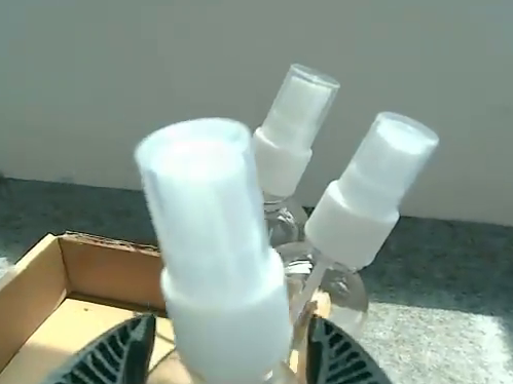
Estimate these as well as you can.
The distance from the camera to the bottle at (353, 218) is 5.0 inches.
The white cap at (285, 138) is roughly 0.7 inches across.
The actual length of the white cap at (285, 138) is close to 1.7 inches.
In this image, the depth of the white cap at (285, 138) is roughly 6.2 inches.
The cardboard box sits 10.7 inches from the camera.
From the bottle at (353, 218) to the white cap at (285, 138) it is 1.7 inches.
